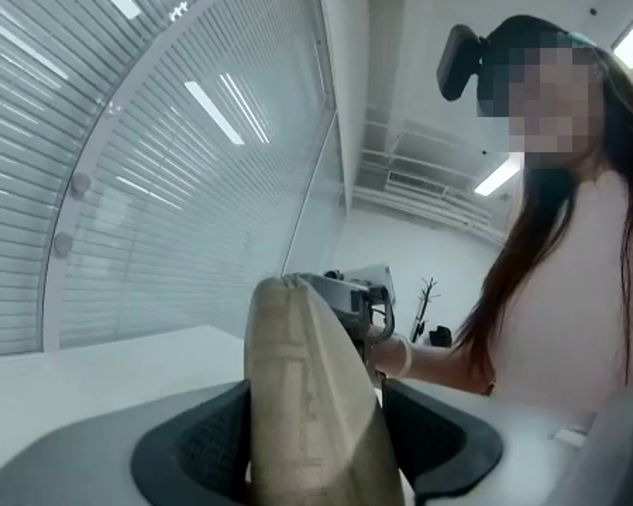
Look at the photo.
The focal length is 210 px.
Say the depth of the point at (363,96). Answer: 222.9 centimetres
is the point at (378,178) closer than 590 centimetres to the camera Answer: yep
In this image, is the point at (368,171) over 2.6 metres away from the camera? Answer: yep
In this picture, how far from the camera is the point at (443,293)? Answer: 354.2 centimetres
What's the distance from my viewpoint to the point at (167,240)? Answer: 47.4 centimetres
